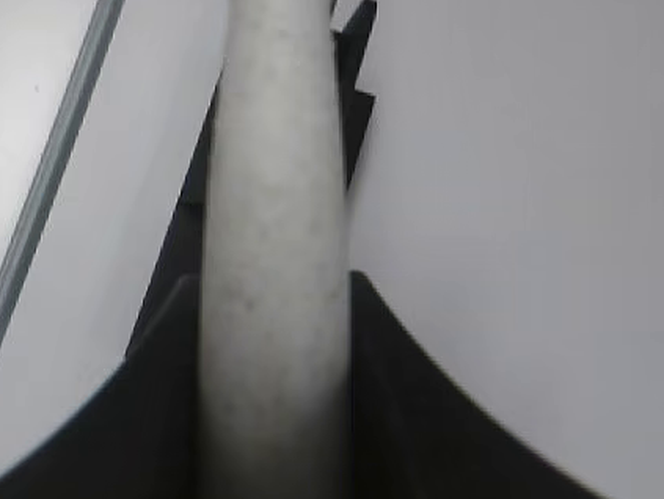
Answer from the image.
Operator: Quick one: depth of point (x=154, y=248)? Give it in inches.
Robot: About 14.2 in from the camera.
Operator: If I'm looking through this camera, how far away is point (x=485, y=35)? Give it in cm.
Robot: 39.2 cm from the camera.
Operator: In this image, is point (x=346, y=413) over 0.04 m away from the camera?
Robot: yes
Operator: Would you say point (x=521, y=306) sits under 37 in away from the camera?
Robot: yes
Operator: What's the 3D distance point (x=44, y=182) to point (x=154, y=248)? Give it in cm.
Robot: Close to 5.9 cm.
